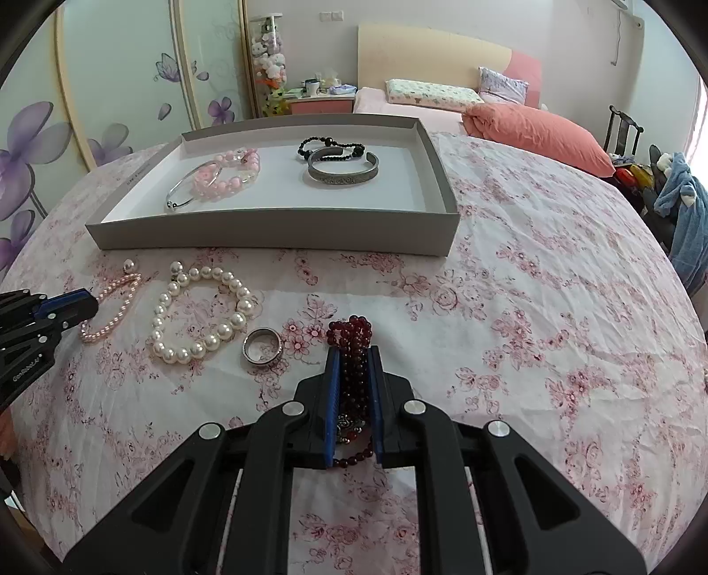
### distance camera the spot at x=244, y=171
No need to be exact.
about 25 centimeters

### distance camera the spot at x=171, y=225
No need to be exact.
about 16 centimeters

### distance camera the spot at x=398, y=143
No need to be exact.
about 28 centimeters

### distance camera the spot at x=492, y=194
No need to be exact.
about 23 centimeters

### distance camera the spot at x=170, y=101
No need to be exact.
about 94 centimeters

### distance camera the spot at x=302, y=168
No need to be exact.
about 25 centimeters

